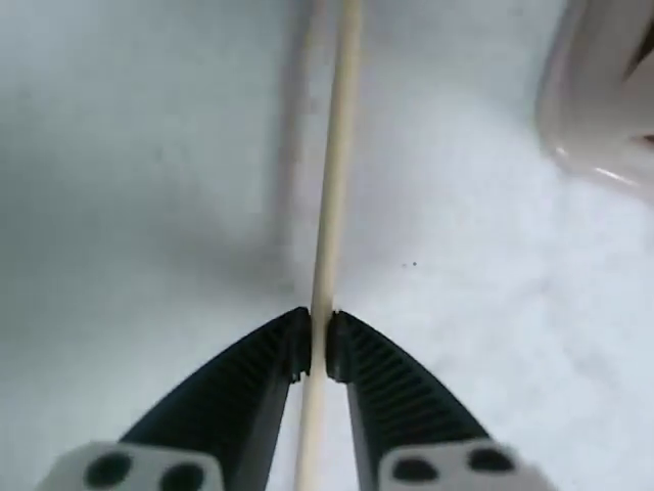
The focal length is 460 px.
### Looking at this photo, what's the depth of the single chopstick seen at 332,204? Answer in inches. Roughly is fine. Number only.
5

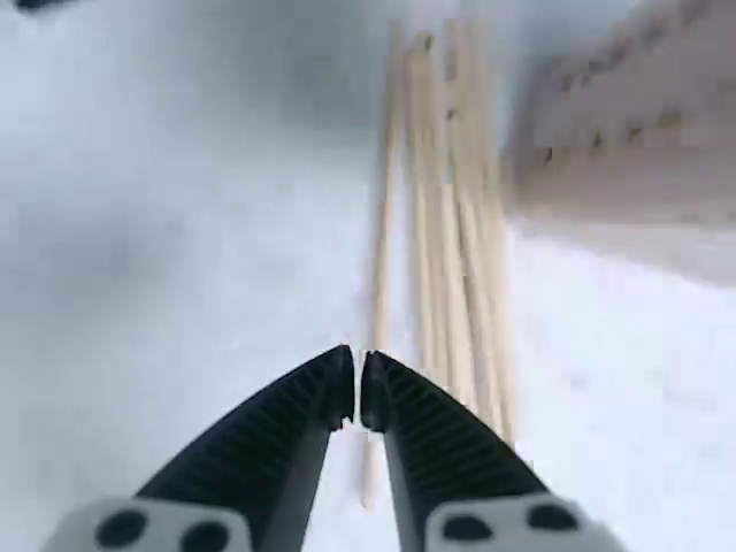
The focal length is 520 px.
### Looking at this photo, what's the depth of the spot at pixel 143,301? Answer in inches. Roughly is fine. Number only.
8

